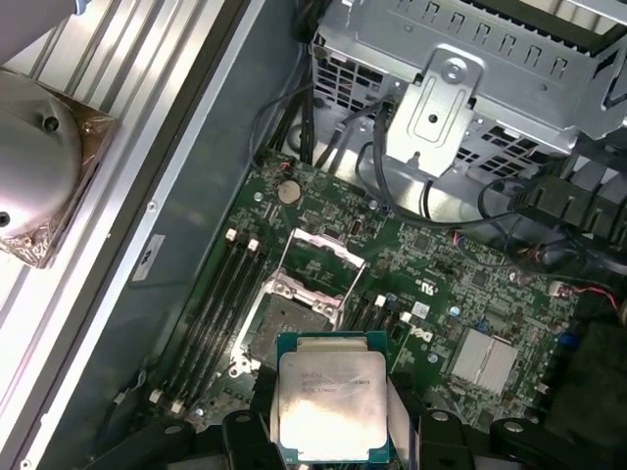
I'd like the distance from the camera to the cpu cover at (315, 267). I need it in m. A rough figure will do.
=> 0.34 m.
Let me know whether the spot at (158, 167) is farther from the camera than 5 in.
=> Yes.
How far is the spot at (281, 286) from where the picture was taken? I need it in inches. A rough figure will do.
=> 13 in.
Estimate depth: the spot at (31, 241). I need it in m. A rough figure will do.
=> 0.36 m.
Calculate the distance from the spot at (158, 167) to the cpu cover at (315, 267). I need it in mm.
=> 175 mm.
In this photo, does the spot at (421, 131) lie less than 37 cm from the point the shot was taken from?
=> Yes.
